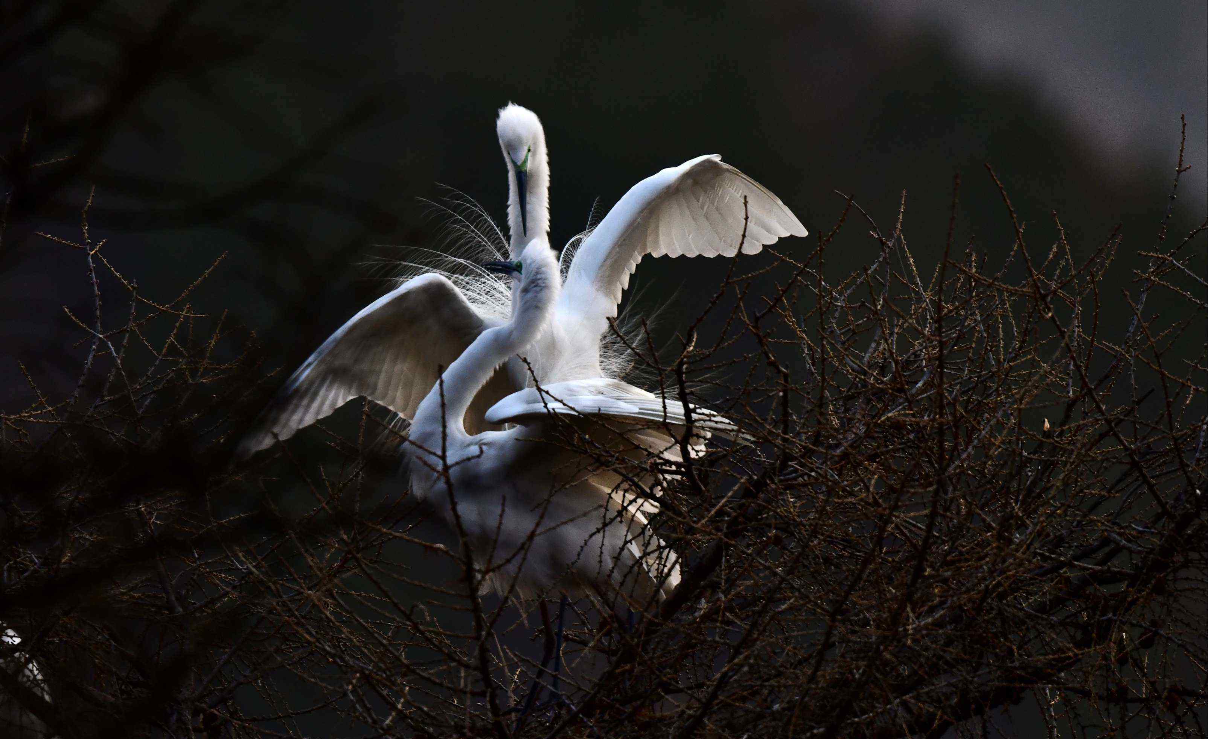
Query: which one is more distant the white egret at (579, 311) or the egret with curved neck at (529, 475)
Result: the white egret
